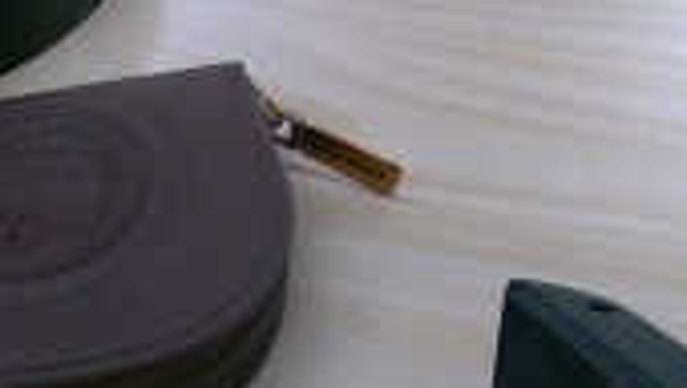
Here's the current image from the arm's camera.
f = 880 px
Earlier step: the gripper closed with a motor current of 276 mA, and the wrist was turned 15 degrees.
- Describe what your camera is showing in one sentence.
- A dark brown zipped pouch with a round embossed design and a gold zipper pull lies on a pale wood-grain surface, with dark objects partly in view at the upper left and lower right.
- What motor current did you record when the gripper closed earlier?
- The motor current was 276 mA when the gripper closed.
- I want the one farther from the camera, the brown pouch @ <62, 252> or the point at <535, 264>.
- The point at <535, 264>.
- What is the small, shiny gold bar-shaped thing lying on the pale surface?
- A zipper pull
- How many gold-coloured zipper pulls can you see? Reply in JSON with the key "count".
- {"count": 1}
